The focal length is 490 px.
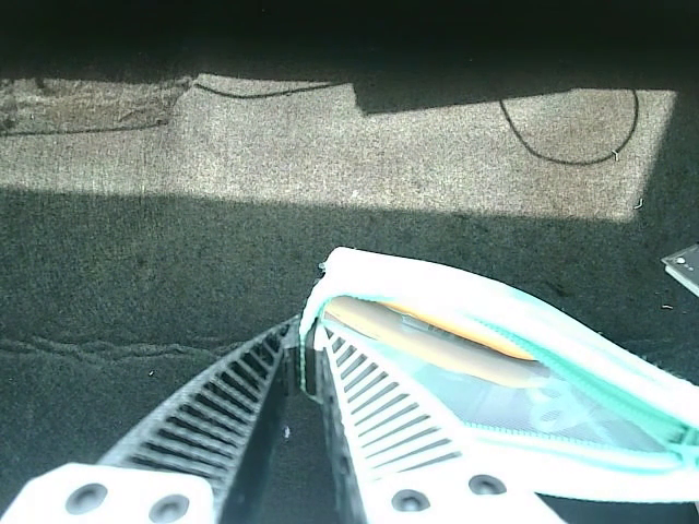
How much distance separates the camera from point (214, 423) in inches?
3.86

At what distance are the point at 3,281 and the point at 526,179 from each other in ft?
0.867

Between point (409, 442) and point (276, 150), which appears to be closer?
point (409, 442)

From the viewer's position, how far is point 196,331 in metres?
0.243

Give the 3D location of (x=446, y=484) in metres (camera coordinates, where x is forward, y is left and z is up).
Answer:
(0.077, -0.015, -0.035)

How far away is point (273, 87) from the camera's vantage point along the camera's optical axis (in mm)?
250

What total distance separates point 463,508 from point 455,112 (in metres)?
0.205

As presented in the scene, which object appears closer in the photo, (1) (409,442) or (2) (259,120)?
(1) (409,442)

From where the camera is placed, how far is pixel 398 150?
9.50 inches

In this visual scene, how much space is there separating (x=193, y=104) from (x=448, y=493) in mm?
228

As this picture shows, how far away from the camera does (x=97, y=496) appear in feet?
0.238

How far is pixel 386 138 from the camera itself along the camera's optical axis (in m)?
0.242

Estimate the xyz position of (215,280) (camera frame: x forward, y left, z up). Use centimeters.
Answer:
(24.7, 6.7, -0.9)

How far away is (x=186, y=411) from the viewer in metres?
0.098

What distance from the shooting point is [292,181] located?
242 millimetres

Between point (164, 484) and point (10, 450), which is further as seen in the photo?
point (10, 450)

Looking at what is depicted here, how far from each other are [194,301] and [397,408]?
0.555 ft
